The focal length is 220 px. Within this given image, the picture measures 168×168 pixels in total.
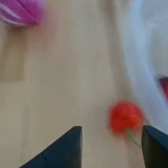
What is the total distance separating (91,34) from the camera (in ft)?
0.714

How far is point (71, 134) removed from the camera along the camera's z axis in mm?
93

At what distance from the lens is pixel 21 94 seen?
0.195 metres

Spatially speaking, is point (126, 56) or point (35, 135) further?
point (126, 56)

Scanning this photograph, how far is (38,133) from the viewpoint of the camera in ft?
0.576

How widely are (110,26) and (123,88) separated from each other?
71 millimetres

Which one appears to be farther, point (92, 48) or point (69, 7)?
point (69, 7)

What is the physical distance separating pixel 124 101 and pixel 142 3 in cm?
11.4

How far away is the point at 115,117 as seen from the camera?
162 mm

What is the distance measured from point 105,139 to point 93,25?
0.119 m

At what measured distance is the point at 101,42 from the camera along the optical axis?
21.1 cm

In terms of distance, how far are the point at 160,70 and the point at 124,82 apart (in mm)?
33

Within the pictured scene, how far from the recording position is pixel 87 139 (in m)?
0.167

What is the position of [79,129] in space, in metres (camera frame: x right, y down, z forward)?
(-0.002, 0.022, 0.101)

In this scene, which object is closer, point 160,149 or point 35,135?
point 160,149

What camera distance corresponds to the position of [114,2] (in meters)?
0.235

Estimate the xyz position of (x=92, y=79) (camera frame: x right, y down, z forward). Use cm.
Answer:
(0.8, -0.4, 19.2)
